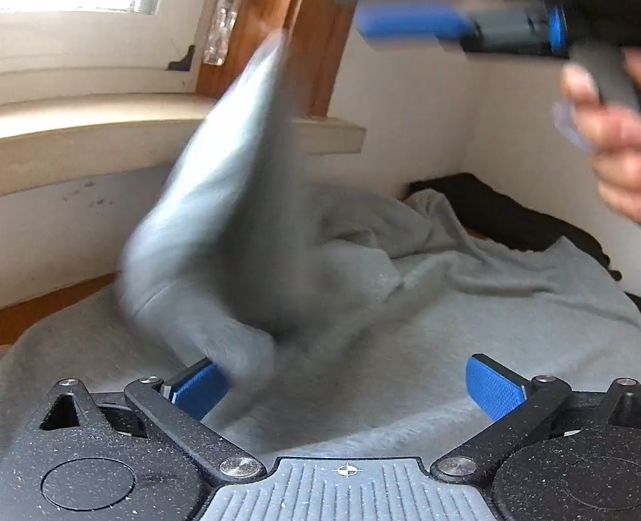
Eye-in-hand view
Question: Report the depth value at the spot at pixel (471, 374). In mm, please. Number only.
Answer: 124

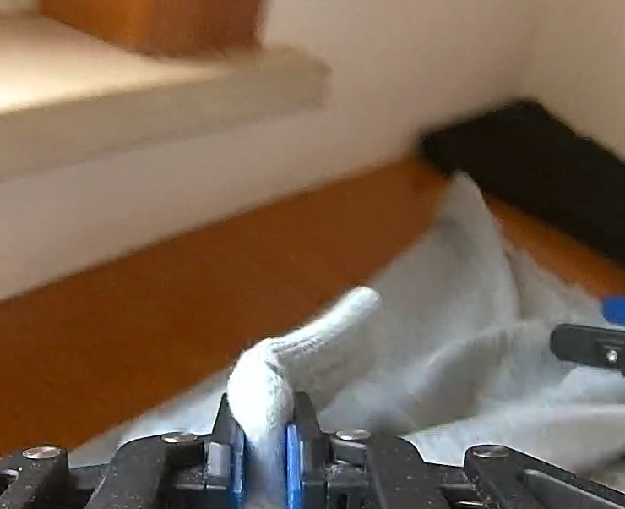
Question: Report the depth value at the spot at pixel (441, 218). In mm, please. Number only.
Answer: 422

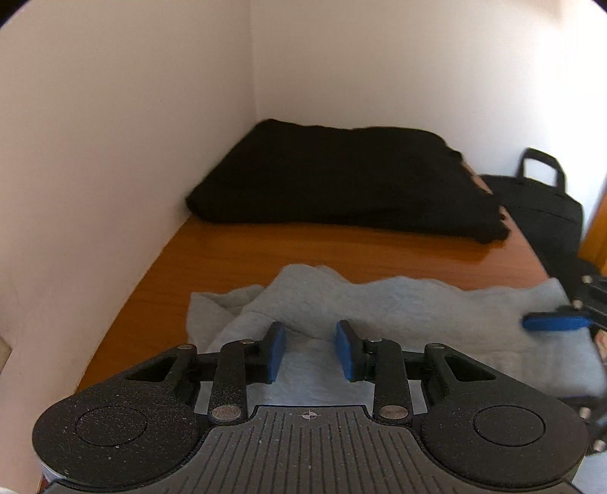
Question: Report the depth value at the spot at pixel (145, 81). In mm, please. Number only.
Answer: 199

